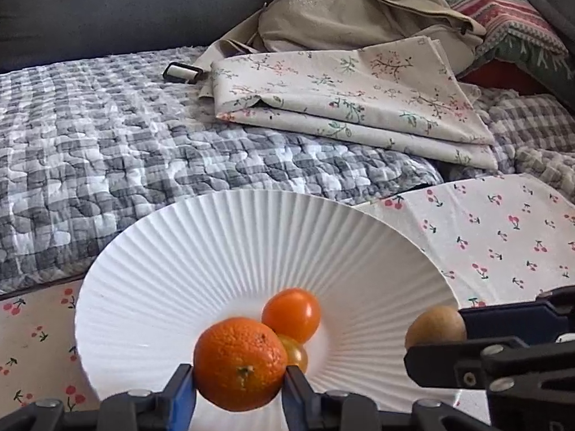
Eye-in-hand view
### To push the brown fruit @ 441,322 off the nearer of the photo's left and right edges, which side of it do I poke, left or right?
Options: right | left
left

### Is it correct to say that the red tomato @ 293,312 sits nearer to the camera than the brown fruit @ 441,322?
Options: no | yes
no

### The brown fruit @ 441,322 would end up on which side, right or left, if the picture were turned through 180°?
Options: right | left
left

